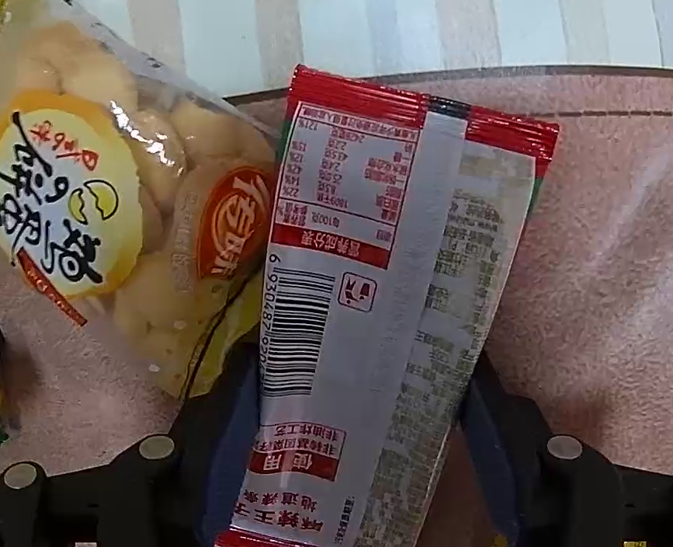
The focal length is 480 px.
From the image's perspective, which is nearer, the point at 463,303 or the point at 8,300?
the point at 463,303

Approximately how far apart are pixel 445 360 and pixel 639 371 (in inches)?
2.29

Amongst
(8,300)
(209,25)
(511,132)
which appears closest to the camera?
(511,132)

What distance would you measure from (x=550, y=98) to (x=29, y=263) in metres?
0.125

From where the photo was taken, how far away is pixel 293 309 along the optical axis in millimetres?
90

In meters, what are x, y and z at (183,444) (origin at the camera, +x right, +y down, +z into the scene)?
(-0.025, 0.028, 0.073)

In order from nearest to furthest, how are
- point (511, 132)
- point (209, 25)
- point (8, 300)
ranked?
point (511, 132) < point (209, 25) < point (8, 300)

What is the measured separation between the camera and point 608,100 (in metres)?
0.091

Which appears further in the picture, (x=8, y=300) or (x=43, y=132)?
(x=8, y=300)

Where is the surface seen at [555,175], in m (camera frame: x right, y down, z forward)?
(0.049, -0.021, 0.099)

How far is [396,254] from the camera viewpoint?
8.6 centimetres

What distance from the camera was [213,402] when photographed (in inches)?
3.26

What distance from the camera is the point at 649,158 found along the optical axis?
9.2 cm

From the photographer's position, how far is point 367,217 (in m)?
0.084

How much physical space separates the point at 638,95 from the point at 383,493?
109 millimetres

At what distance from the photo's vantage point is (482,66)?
0.093 metres

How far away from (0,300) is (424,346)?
0.132m

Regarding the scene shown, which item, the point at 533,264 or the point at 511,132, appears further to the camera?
the point at 533,264

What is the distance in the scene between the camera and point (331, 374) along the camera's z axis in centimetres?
9.4

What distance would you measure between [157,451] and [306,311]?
37 mm

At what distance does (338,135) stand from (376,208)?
0.014m

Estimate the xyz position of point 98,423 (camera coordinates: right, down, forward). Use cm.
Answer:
(-7.2, 4.7, 12.9)

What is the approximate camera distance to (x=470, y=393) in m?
0.093
